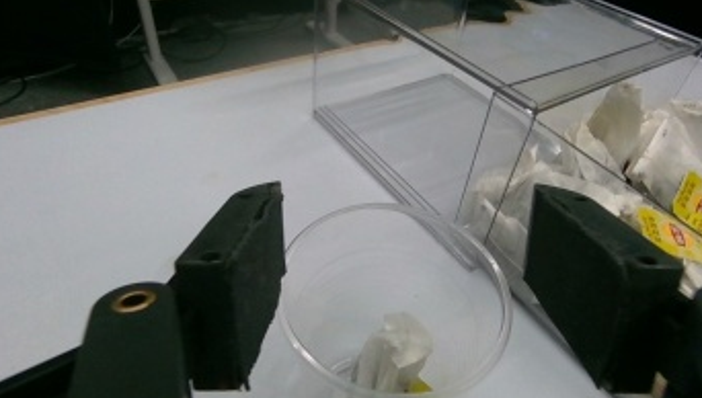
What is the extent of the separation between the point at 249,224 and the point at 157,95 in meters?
0.34

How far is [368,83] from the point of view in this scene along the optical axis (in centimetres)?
28.0

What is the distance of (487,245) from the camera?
0.796ft

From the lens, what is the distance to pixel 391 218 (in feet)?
0.53

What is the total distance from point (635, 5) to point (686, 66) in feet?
3.33

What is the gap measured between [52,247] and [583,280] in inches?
10.71

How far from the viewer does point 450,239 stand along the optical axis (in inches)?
6.19

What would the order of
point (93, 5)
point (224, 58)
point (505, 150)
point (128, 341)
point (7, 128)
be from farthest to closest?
point (224, 58) → point (93, 5) → point (7, 128) → point (505, 150) → point (128, 341)

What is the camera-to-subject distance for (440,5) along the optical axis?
0.36 metres

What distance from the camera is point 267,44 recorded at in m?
1.92

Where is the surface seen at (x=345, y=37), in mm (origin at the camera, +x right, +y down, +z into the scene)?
(-3, -104, 285)

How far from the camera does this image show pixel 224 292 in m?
0.07

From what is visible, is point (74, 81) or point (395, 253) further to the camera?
point (74, 81)

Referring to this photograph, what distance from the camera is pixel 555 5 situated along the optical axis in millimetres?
313

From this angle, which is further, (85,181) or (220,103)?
(220,103)

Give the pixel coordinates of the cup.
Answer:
[395,319]

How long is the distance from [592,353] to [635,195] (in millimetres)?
172

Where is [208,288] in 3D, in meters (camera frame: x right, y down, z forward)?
(-0.022, 0.014, 0.069)
